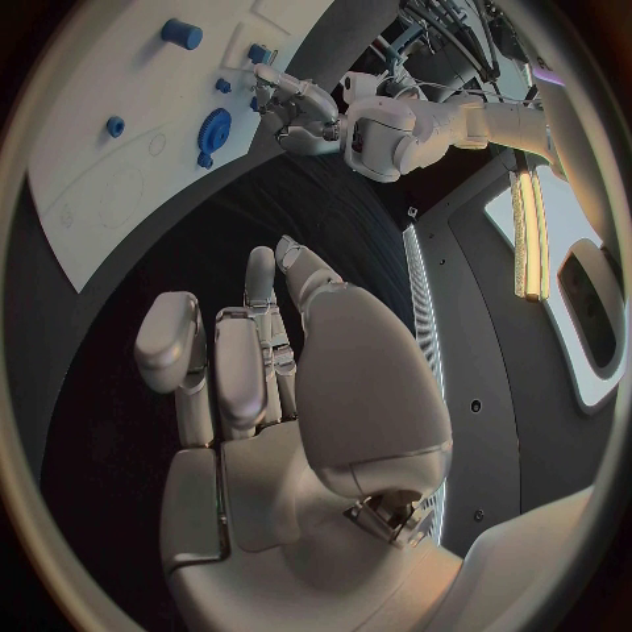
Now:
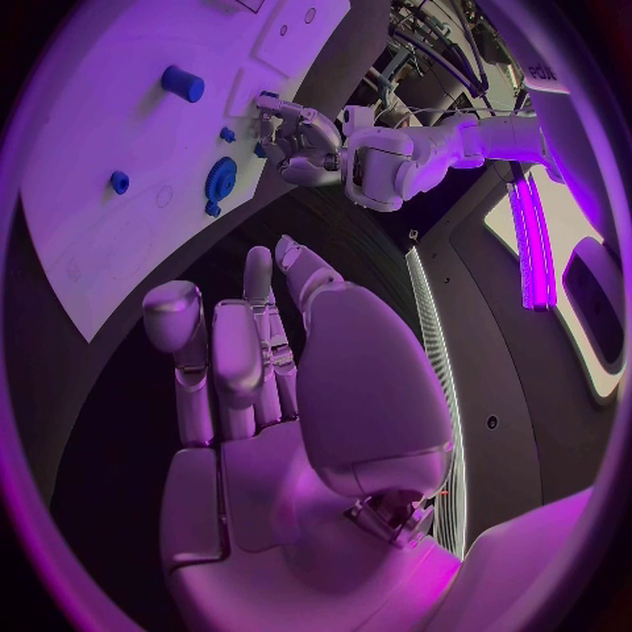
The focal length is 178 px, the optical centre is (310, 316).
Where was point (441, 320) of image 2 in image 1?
[433, 300]
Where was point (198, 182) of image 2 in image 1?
[191, 132]
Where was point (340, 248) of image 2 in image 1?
[336, 216]
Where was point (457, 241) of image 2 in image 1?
[456, 225]
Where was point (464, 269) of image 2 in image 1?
[460, 253]
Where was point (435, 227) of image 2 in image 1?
[434, 207]
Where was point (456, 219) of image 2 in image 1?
[456, 203]
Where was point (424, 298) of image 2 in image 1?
[418, 275]
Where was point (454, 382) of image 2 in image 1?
[442, 364]
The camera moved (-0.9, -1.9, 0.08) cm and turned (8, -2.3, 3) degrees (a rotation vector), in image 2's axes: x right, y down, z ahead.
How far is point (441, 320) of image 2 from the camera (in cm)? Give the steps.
Match in image 1: (433, 300)
Lens distortion: too large to triangulate
Estimated depth ≈ 159.7 cm
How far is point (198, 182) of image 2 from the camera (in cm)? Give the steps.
Match in image 1: (191, 132)
Lens distortion: too large to triangulate
Estimated depth ≈ 18.7 cm
